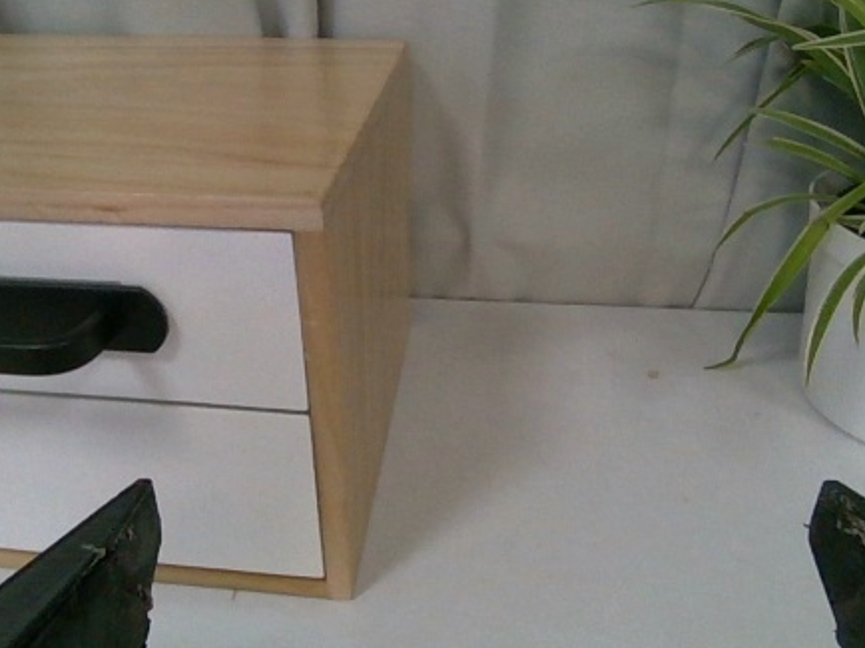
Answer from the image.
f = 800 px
the drawer seen at (226, 288) lateral position vs fingertips	left by 7.5cm
fingertip advance needed to reach the drawer seen at (226, 288)	18.6cm
